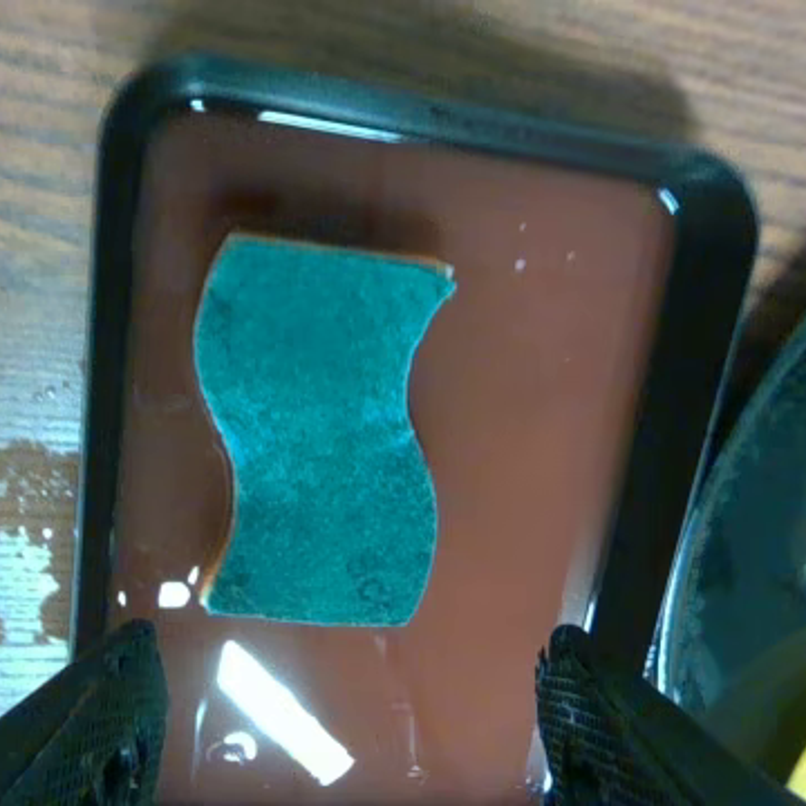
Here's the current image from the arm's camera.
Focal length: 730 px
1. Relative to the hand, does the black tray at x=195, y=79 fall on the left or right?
Left
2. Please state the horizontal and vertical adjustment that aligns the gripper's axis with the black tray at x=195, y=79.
Left by 41 millimetres and up by 65 millimetres
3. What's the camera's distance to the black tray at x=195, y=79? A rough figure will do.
191 millimetres
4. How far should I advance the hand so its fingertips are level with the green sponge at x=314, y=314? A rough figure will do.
127 millimetres
